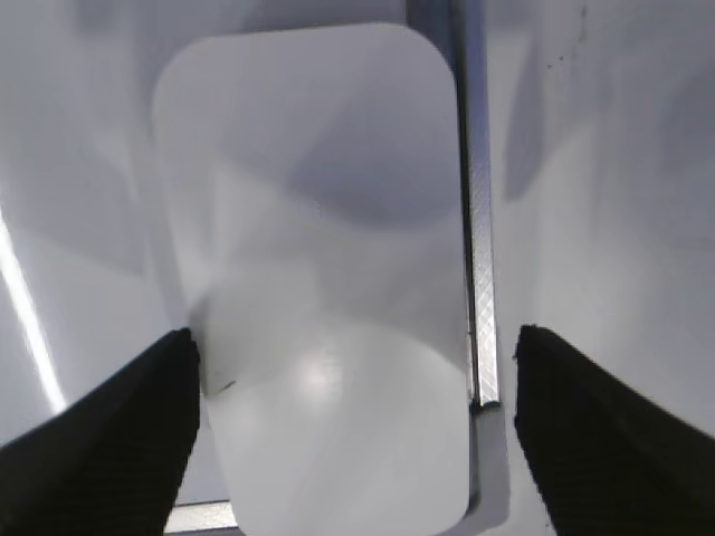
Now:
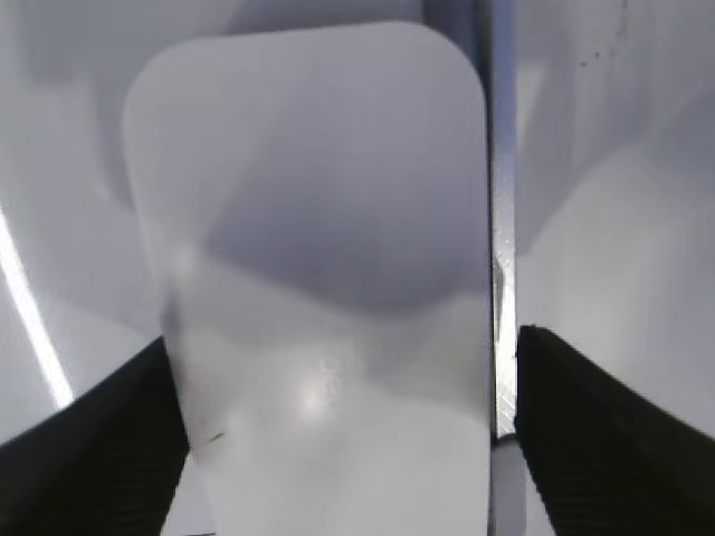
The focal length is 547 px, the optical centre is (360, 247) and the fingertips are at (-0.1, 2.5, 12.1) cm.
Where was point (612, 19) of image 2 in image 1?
[574, 27]
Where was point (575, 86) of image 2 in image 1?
[543, 84]
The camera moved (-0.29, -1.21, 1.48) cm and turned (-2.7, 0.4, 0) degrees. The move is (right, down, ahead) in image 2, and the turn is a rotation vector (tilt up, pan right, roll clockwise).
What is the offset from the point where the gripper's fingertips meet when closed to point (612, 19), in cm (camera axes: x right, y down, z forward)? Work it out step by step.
In image 1: (574, 27)
Lens distortion: small
With the camera's turn undone = (574, 27) rotated by (2.7, -0.4, 0) degrees = (574, -3)
Parallax in x = 574 − 612 = -38 px
Pixels from centre = 574 − 360 = 214 px
Depth = (focal length × move right − pixels from centre × move ahead) ÷ parallax = (547 × (-0.29) − 214 × 1.48) ÷ (-38) = (-158.63 − 316.72) ÷ (-38) = -475.35 ÷ (-38) = 12.5 cm
Right of the camera = (x − centre x) × depth ÷ focal length = (612 − 360) × 12.5 ÷ 547 = 5.8 cm
Down from the camera = (y − centre y) × depth ÷ focal length = (19 − 247) × 12.5 ÷ 547 = -5.2 cm
From the fingertips = (right, down, depth) − fingertips = (5.8, -5.2, 12.5) − (-0.1, 2.5, 12.1) = (5.9, -7.7, 0.4) cm
Is that point where the fingertips would close? no
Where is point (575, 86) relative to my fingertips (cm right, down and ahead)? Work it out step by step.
In image 1: (543, 84)
Lens distortion: small
With the camera's turn undone = (543, 84) rotated by (2.7, -0.4, 0) degrees = (542, 56)
Parallax in x = 542 − 575 = -33 px
Pixels from centre = 542 − 360 = 182 px
Depth = (focal length × move right − pixels from centre × move ahead) ÷ parallax = (547 × (-0.29) − 182 × 1.48) ÷ (-33) = (-158.63 − 269.36) ÷ (-33) = -427.99 ÷ (-33) = 13.0 cm
Right of the camera = (x − centre x) × depth ÷ focal length = (575 − 360) × 13.0 ÷ 547 = 5.1 cm
Down from the camera = (y − centre y) × depth ÷ focal length = (86 − 247) × 13.0 ÷ 547 = -3.8 cm
From the fingertips = (right, down, depth) − fingertips = (5.1, -3.8, 13.0) − (-0.1, 2.5, 12.1) = (5.2, -6.3, 0.9) cm
Is that point where the fingertips would close? no
